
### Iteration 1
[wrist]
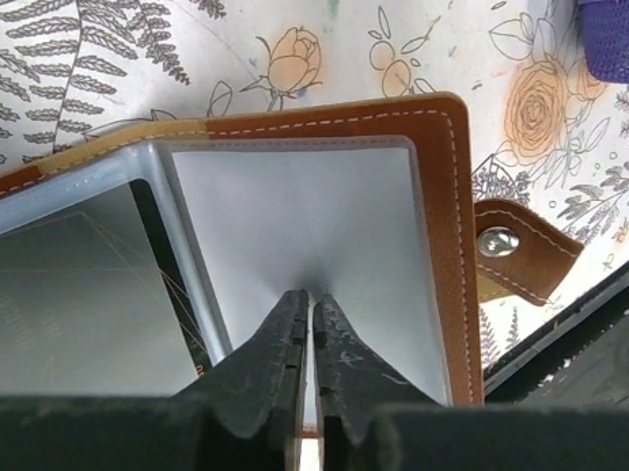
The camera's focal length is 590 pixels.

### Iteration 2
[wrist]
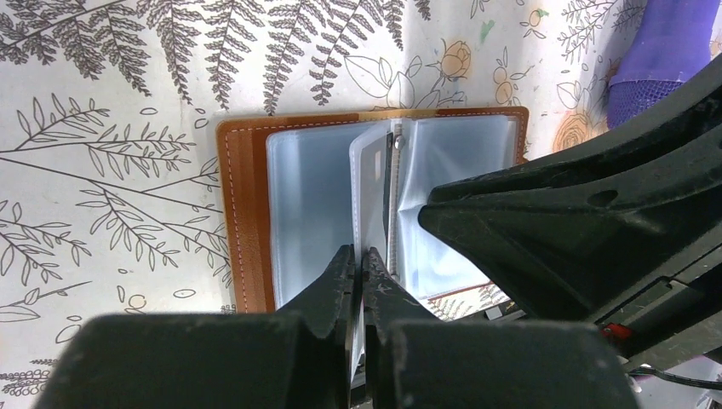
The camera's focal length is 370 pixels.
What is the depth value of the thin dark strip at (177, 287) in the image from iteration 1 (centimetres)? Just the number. 15.0

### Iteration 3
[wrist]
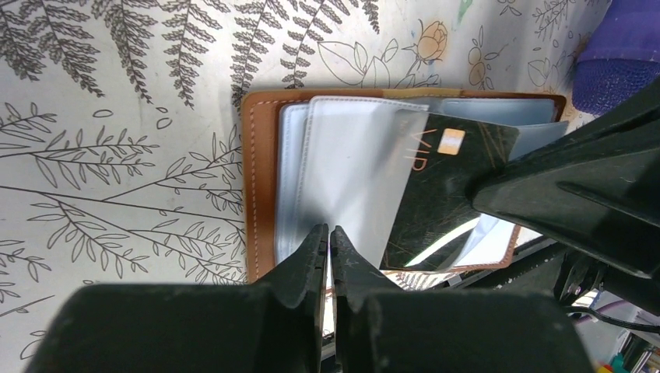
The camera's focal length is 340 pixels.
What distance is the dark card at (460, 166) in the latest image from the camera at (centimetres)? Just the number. 15.0
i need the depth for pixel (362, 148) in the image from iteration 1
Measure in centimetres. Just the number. 12.3
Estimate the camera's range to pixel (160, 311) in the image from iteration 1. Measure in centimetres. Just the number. 14.9
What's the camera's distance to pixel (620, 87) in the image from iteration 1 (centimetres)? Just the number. 26.3
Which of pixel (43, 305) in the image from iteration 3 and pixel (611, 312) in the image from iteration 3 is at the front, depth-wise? pixel (43, 305) in the image from iteration 3
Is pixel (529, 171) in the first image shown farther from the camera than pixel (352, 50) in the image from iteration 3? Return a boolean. True
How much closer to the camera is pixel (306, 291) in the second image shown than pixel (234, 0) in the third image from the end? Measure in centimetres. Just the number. 5.3
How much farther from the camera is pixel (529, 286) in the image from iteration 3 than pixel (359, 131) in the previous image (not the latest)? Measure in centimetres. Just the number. 15.7
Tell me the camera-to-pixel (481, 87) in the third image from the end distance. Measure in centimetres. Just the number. 21.0
